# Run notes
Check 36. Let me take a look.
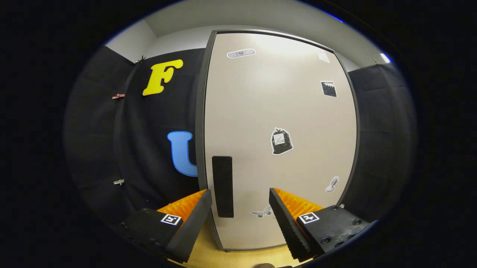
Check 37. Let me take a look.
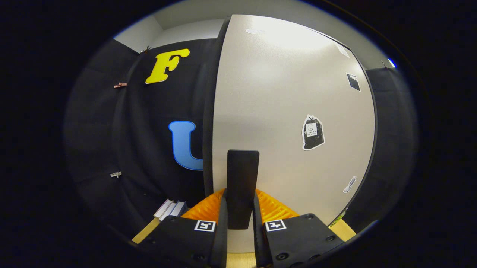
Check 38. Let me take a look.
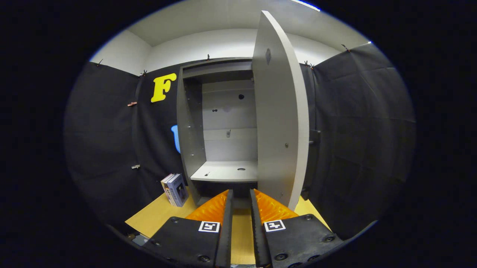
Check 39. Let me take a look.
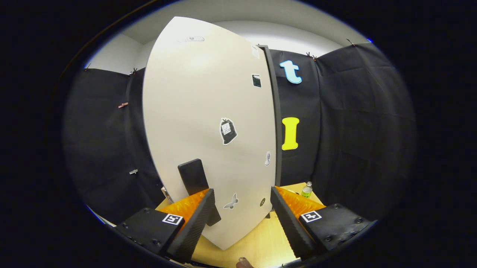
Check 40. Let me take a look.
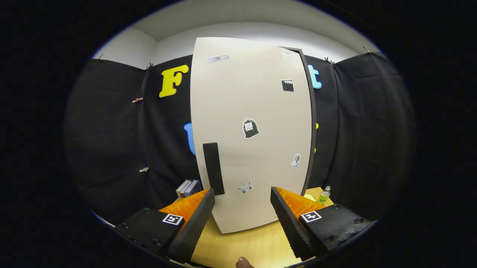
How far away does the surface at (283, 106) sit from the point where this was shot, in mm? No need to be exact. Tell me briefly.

294 millimeters.

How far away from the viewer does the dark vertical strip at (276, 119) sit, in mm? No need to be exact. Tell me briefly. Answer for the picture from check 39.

Looks like 385 millimeters.

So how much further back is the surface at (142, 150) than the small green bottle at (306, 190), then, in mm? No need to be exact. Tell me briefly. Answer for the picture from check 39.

184 millimeters more distance.

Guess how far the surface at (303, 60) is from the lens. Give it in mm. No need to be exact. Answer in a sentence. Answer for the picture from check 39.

The surface at (303, 60) sits about 849 millimeters away.

